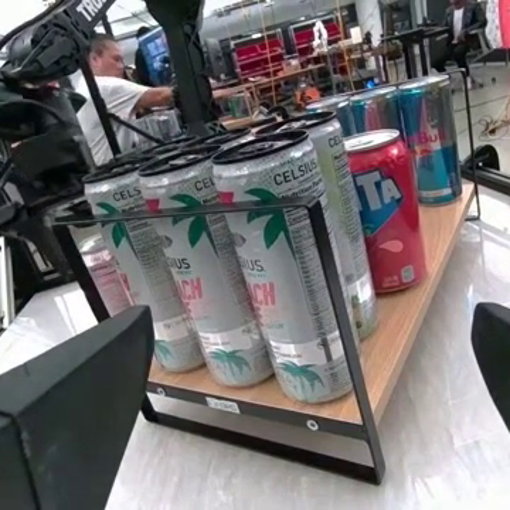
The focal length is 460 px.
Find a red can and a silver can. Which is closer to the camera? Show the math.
Red can: at (380, 163), depth ≈ 33.5 cm
Silver can: at (112, 193), depth ≈ 29.2 cm
Depths: 29.2 < 33.5
Closer to the camera: silver can
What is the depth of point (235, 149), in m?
0.248
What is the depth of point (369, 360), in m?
0.313
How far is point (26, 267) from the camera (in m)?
0.775
